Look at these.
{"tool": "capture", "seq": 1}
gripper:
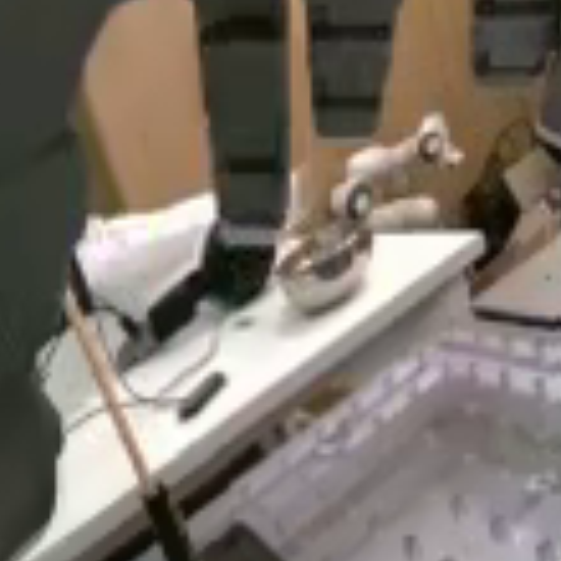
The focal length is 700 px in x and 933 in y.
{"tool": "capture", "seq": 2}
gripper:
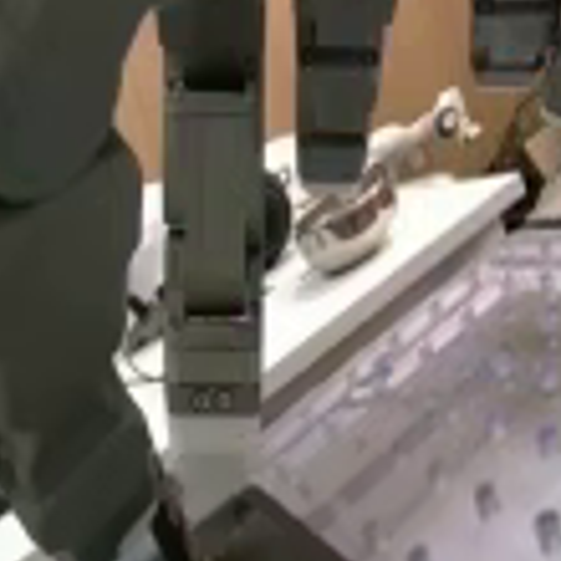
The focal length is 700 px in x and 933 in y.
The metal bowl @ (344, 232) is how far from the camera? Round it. Roughly 28 inches from the viewpoint.
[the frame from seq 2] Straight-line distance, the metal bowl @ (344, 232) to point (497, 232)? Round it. 6 inches
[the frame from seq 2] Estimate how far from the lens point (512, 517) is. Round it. It's about 7 inches away.
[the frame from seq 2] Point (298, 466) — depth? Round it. I'd estimate 11 inches.
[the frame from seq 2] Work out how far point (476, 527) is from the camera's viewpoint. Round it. 7 inches from the camera.
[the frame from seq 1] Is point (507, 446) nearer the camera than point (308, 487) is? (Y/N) Y
